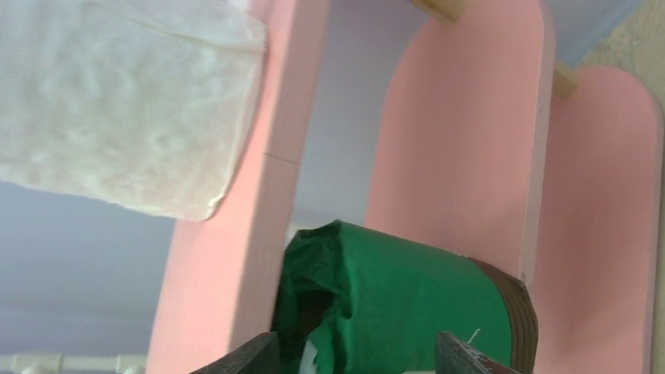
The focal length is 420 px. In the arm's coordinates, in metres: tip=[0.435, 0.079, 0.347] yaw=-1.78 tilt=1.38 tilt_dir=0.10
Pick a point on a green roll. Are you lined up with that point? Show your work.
Green roll: at (378, 290)
Going straight down, the gripper lands at: (570, 368)
Error right in the picture ≈ -0.017 m
Error up in the picture ≈ 0.027 m
Picture right, in the arm's axes = (cos(yaw), sin(yaw)) = (cos(-1.78), sin(-1.78)) = (-0.208, -0.978)
Picture up, in the arm's axes = (-sin(yaw), cos(yaw)) = (0.978, -0.208)
Move = error right × picture right + error up × picture up = -0.017 × (-0.208, -0.978) + 0.027 × (0.978, -0.208) = (0.030, 0.011) m
Target = tip + move = (0.435, 0.079) + (0.030, 0.011) = (0.465, 0.090) m
Length of the move = √(0.030² + 0.011²) = 0.032 m
Lined up (within 0.02 m)? 0.032 ≥ 0.02, so no
